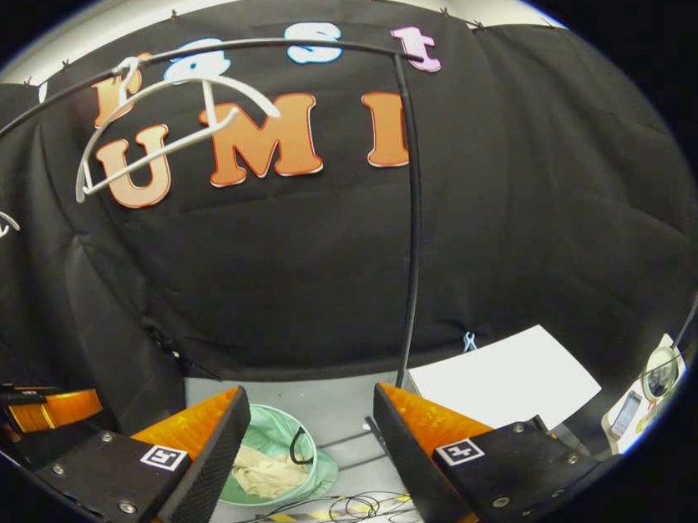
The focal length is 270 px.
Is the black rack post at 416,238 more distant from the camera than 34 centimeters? yes
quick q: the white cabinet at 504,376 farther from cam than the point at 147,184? no
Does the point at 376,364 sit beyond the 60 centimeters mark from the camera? yes
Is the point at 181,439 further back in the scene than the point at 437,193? no
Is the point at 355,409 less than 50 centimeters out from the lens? no
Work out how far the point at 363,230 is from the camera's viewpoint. 96 centimeters
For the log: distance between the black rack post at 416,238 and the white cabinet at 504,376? 54 centimeters
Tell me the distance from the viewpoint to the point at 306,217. 91 centimeters
